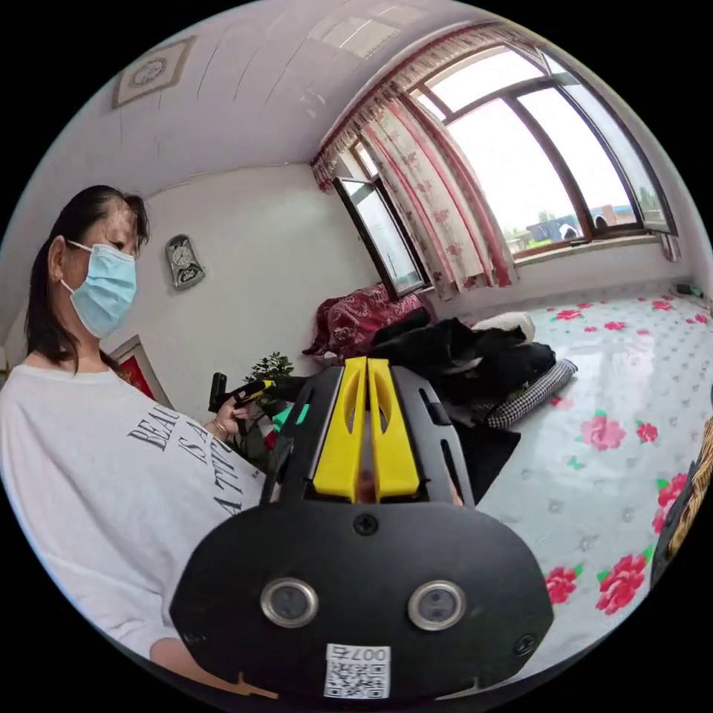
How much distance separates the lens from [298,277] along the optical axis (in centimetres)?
188.9

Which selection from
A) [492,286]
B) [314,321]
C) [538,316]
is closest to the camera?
[538,316]

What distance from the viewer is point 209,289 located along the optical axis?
1467 mm

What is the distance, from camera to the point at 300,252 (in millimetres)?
1890

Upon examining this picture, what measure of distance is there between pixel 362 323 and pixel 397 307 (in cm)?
44.1

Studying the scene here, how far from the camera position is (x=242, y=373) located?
64.19 inches

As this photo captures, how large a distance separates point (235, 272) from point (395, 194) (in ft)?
5.465

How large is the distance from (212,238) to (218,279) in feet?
1.417

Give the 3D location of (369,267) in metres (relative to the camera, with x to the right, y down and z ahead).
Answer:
(0.132, -1.129, 2.296)

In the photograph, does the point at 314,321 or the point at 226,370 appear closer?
the point at 226,370

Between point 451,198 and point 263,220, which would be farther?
point 263,220

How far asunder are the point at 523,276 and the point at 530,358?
4.147 ft

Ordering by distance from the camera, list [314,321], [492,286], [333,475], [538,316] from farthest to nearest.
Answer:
1. [314,321]
2. [492,286]
3. [538,316]
4. [333,475]

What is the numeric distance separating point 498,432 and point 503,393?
0.400ft

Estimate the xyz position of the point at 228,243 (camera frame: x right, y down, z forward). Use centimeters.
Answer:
(-119.9, -109.9, 152.0)

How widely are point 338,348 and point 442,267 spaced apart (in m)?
1.196

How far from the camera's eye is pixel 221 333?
5.064 feet

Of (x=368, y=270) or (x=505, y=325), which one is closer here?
(x=505, y=325)

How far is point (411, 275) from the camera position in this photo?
205.1 cm

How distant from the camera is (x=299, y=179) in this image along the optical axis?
72.93 inches

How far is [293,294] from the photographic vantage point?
186.9 cm

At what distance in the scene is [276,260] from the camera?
1.772 m

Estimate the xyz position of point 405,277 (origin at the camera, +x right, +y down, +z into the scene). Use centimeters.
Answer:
(48.1, -88.0, 200.4)
